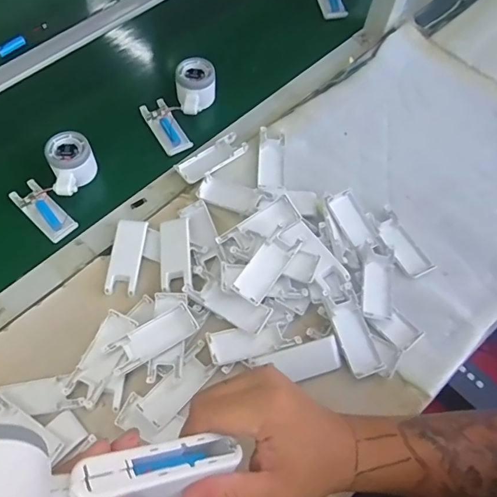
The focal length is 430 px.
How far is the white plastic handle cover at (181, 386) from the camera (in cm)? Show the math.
Endpoints: (139, 411), (200, 349)
Actual size ≈ 9.8 cm
Size in the image = sqrt((200 - 139)^2 + (411 - 349)^2) = 87 px
Distance from the camera = focal length * actual size / size in the image = 430 * 9.8 / 87 = 48.4 cm
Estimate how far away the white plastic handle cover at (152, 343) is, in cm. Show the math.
Endpoints: (114, 371), (198, 322)
Actual size ≈ 11.0 cm
Size in the image = sqrt((198 - 114)^2 + (371 - 322)^2) = 97 px
Distance from the camera = focal length * actual size / size in the image = 430 * 11.0 / 97 = 48.8 cm
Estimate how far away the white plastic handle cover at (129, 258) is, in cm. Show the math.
Endpoints: (124, 219), (110, 294)
Actual size ≈ 9.7 cm
Size in the image = sqrt((124 - 110)^2 + (294 - 219)^2) = 76 px
Distance from the camera = focal length * actual size / size in the image = 430 * 9.7 / 76 = 54.9 cm
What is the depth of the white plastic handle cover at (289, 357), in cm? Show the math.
Endpoints: (249, 364), (336, 339)
Actual size ≈ 10.4 cm
Size in the image = sqrt((336 - 249)^2 + (364 - 339)^2) = 91 px
Distance from the camera = focal length * actual size / size in the image = 430 * 10.4 / 91 = 49.1 cm
